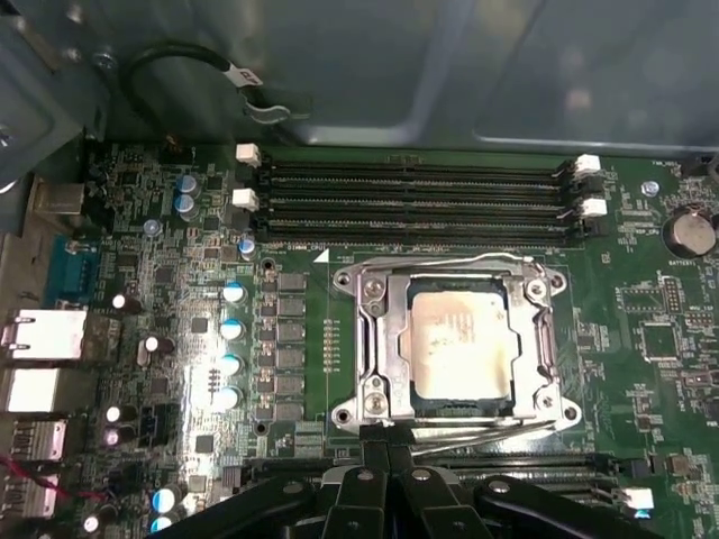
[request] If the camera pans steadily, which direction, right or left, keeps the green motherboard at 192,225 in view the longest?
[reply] Left
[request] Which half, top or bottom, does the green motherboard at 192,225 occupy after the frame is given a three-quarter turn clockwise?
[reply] Bottom
